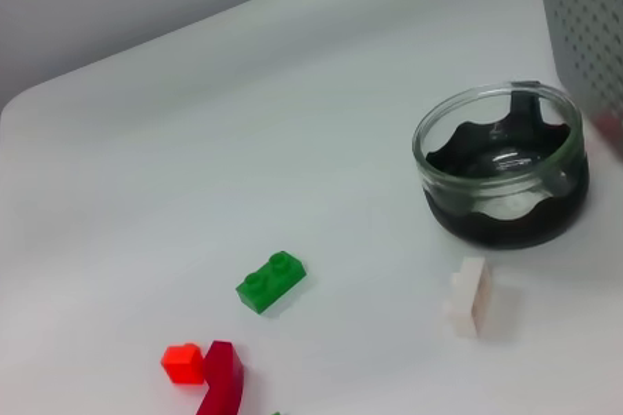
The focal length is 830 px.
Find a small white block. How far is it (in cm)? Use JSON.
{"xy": [472, 284], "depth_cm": 34.9}
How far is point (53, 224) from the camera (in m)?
0.512
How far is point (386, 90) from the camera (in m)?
0.513
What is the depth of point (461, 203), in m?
0.358
